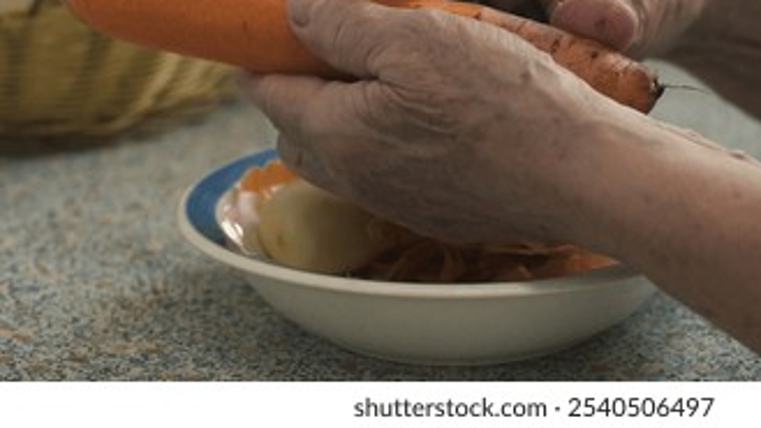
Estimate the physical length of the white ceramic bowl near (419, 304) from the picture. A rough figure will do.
0.17 m, roughly.
